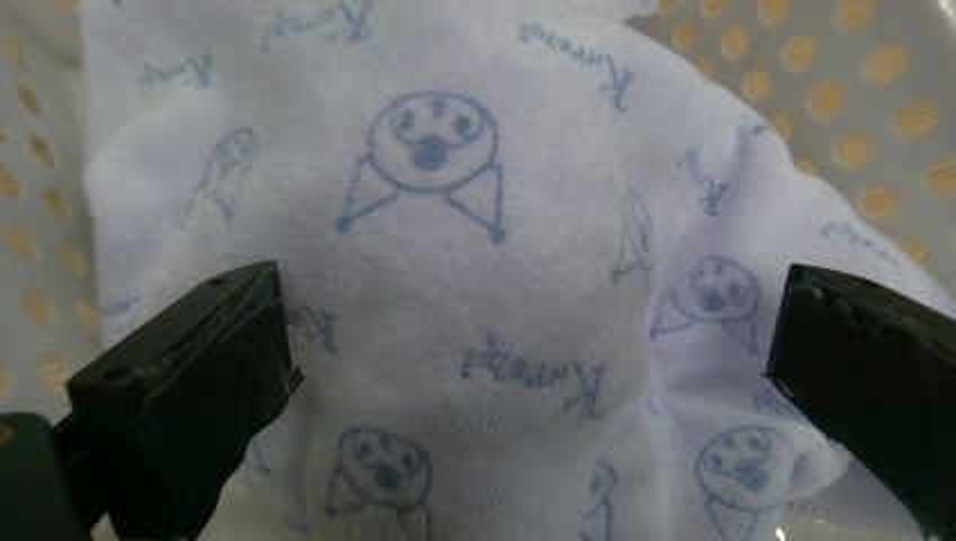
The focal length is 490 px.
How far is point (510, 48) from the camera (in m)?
0.088
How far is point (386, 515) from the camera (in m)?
0.083
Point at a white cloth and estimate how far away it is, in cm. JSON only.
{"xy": [474, 280], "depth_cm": 8.3}
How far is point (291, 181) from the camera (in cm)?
7.8
